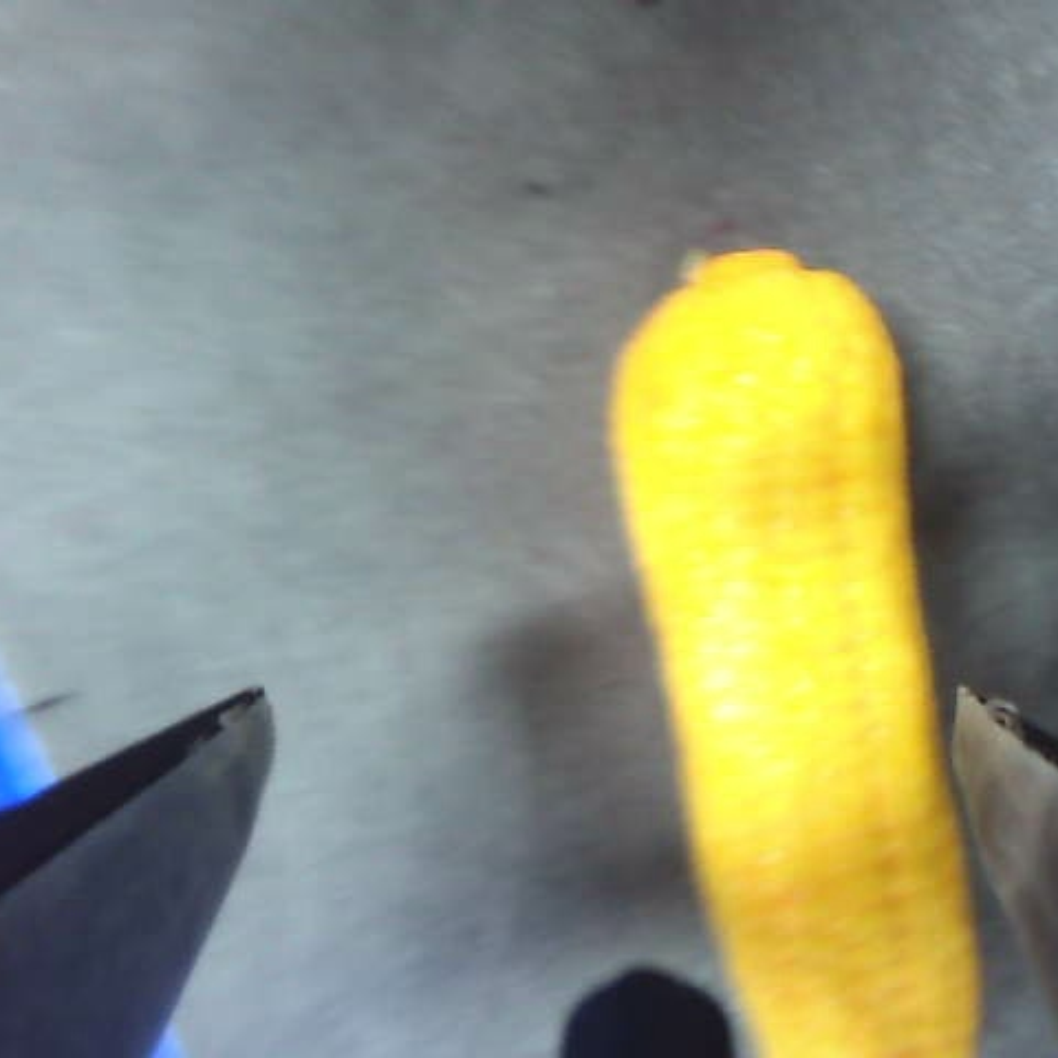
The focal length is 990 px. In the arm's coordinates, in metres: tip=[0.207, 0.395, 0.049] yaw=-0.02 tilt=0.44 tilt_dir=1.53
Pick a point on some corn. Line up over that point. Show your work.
Corn: at (794, 664)
Where the gripper would land: (630, 693)
Error right in the image ≈ 0.022 m
Error up in the image ≈ 0.007 m
Image right, in the arm's axes = (cos(yaw), sin(yaw)) = (cos(-0.02), sin(-0.02)) = (1.000, -0.020)
Image up, in the arm's axes = (-sin(yaw), cos(yaw)) = (0.020, 1.000)
Move = error right * image right + error up * image up = 0.022 * (1.000, -0.020) + 0.007 * (0.020, 1.000) = (0.022, 0.007) m
Target = tip + move = (0.207, 0.395) + (0.022, 0.007) = (0.229, 0.402) m
Length of the move = sqrt(0.022^2 + 0.007^2) = 0.023 m
Lined up before the move (within 0.02 m)? 0.023 >= 0.02, so no
